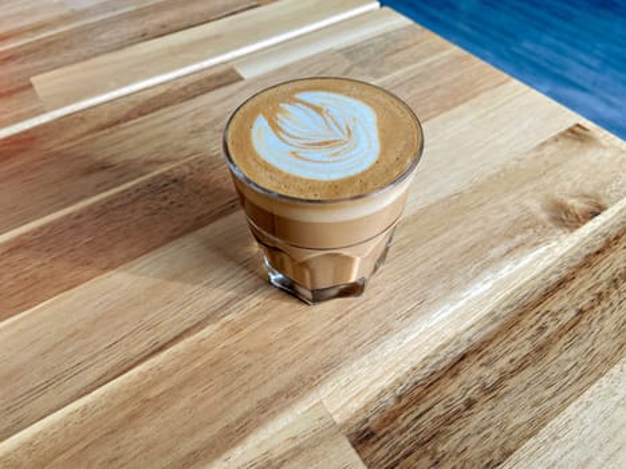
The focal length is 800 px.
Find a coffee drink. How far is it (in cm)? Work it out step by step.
Location: (323, 180)
Edge pixels: (318, 300), (326, 78)
Apparent span = √((326 − 318)² + (300 − 78)²) = 222 px
True span ≈ 10.0 cm
Depth = focal length × true span / apparent span = 800 × 10.0 / 222 = 36.0 cm
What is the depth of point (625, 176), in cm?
42.9
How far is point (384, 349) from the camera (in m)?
0.362
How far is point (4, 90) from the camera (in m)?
0.514
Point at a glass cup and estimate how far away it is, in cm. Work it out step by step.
Location: (323, 232)
Edge pixels: (254, 235), (396, 224)
Apparent span = √((396 − 254)² + (235 − 224)²) = 142 px
True span ≈ 6.4 cm
Depth = focal length × true span / apparent span = 800 × 6.4 / 142 = 36.1 cm
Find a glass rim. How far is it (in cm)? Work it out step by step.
Location: (322, 201)
Edge pixels: (225, 156), (421, 148)
Apparent span = √((421 − 225)² + (156 − 148)²) = 196 px
True span ≈ 8.3 cm
Depth = focal length × true span / apparent span = 800 × 8.3 / 196 = 33.9 cm
